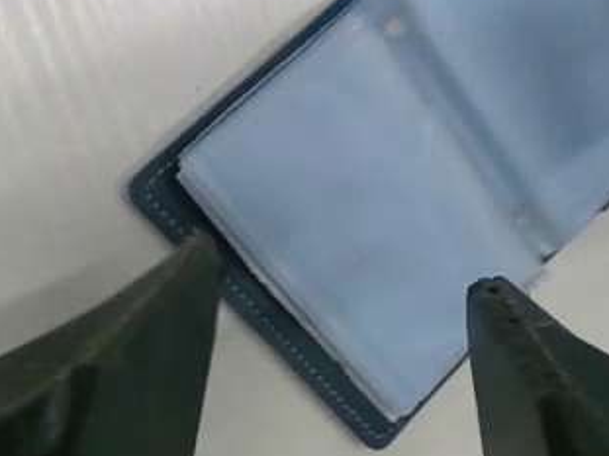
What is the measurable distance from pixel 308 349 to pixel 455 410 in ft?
0.183

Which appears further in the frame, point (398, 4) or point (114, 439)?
point (398, 4)

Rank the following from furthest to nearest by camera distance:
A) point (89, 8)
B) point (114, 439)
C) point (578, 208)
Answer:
point (578, 208)
point (89, 8)
point (114, 439)

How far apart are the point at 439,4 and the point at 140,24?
3.02 inches

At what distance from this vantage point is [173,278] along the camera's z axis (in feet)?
0.449

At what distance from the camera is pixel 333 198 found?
0.651ft

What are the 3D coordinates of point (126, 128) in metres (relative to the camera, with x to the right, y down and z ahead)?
(-0.041, -0.024, 0.183)

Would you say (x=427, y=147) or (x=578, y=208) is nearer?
(x=427, y=147)

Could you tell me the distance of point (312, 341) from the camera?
0.675 feet

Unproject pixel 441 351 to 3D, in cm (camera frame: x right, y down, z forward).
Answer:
(4.0, 3.6, 22.1)

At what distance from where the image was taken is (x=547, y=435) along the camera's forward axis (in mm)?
85

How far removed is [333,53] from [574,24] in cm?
7.6

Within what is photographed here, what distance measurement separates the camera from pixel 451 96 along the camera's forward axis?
20.4 cm

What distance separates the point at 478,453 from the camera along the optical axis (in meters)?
0.237

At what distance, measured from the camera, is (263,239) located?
0.637 feet

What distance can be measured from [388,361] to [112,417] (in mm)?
123

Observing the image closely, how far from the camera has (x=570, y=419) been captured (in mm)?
77

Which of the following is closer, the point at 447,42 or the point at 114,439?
the point at 114,439

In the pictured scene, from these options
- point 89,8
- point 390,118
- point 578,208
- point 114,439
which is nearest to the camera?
point 114,439

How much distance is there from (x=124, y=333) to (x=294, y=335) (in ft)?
0.323

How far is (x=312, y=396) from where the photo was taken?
21.3 centimetres

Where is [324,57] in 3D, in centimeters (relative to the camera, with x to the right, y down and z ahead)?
(0.5, -4.3, 19.0)

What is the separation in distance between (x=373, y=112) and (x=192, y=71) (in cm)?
4.6
